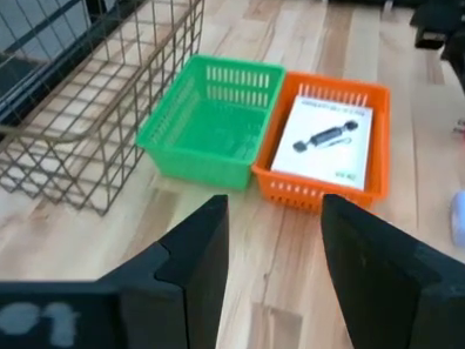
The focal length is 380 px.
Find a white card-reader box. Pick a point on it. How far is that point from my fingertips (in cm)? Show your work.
Where the fingertips would meet: at (279, 212), depth ≈ 11.0 cm
White card-reader box: at (324, 143), depth ≈ 37.4 cm
Forward = object depth − fingertip depth = 37.4 − 11.0 = 26.4 cm
Right of the fingertips ≈ 6.9 cm
Down from the fingertips ≈ -2.1 cm
Distance = √(forward² + right² + down²) = √(26.4² + 6.9² + (-2.1)²) = 27.4 cm
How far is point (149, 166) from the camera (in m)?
0.405
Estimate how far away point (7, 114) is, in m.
0.430
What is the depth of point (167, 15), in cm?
64.2
